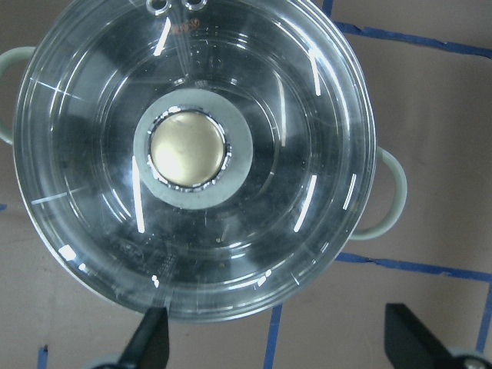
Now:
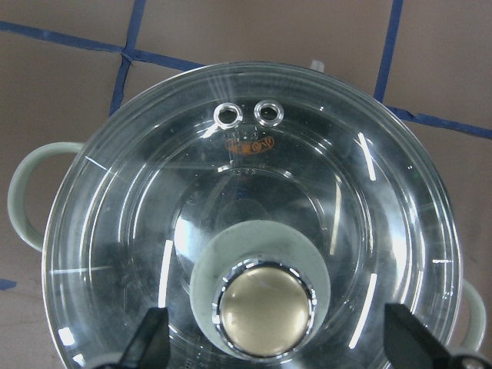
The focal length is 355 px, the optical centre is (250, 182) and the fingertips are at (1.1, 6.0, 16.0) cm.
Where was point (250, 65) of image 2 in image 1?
out of view
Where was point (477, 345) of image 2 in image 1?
[391, 224]
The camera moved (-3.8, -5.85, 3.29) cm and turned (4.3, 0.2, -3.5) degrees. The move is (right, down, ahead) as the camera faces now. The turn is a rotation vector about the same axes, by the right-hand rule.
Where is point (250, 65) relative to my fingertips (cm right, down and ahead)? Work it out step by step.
In image 1: out of view, so can't triangulate
Depth by eye ≈ 19.9 cm
Right of the camera = (x - centre x) · depth / focal length = (250 - 250) · 19.9 / 355 = 0.0 cm
Down from the camera = (y - centre y) · depth / focal length = (65 - 182) · 19.9 / 355 = -6.6 cm
Offset = (right, down, depth) - fingertips = (0.0, -6.6, 19.9) - (1.1, 6.0, 16.0) = (-1.1, -12.6, 3.9) cm
Would closing now pinch that exact spot? no
